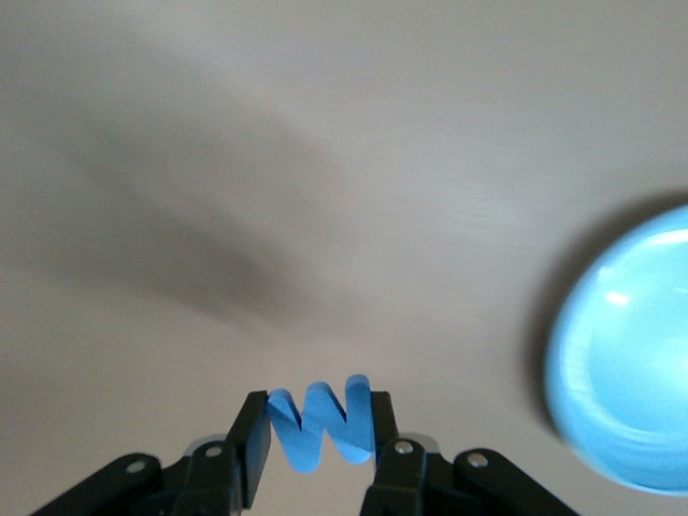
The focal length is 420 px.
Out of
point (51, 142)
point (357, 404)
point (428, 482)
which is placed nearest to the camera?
point (428, 482)

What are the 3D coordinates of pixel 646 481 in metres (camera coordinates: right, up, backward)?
(0.200, -0.148, -0.275)

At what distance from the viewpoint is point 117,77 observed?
8.82 inches

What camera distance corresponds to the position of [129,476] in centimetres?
10.2

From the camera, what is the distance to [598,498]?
11.91 inches

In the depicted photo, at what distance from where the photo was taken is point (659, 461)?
0.282 meters

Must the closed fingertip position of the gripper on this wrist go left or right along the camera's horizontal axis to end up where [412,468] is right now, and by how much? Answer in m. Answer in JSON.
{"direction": "right", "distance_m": 0.028}

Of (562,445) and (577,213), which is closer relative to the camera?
(577,213)

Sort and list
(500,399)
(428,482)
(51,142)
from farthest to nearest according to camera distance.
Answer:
(500,399), (51,142), (428,482)

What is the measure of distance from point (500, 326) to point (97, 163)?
26.2 cm

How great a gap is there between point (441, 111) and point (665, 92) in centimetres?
13.3

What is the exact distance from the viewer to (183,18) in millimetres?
219

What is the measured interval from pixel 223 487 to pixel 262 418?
5.2cm

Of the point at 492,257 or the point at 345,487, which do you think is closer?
the point at 492,257

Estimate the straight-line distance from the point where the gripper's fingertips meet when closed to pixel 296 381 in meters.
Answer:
0.109

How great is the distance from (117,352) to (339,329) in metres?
0.140

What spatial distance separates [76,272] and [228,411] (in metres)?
0.127

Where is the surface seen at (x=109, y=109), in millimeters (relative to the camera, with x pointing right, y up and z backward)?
(-131, 83, -227)

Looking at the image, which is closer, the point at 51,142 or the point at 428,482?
the point at 428,482

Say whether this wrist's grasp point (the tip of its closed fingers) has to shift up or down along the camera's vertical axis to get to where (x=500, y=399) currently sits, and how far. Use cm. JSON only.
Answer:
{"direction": "down", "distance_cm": 3.5}

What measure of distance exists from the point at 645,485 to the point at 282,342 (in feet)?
0.847

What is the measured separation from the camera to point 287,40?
0.224 metres

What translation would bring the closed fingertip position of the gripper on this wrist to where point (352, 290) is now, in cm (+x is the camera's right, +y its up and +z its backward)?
(1.4, 4.1, -9.4)

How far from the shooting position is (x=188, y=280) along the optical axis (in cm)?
25.1

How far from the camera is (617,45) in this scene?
0.767 feet

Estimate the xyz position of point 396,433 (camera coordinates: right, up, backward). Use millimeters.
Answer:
(15, -53, -125)

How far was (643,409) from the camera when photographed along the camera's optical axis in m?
0.281
